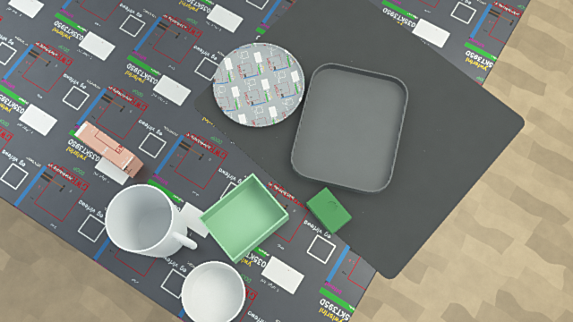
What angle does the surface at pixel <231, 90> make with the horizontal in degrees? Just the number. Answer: 0
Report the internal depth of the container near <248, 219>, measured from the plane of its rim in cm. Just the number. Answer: 3.8
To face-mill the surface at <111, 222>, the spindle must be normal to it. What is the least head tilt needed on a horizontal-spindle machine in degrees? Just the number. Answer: 3
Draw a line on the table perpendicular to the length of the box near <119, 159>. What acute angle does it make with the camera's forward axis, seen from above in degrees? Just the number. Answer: 35
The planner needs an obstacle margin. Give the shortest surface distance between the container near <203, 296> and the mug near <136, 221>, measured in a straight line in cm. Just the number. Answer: 2.6
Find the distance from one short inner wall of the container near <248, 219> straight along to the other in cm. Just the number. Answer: 10.7
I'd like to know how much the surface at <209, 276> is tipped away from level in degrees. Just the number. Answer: 1
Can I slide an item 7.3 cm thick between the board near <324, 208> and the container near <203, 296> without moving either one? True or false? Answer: True
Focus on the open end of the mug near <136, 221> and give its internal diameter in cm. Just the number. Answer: 9.3
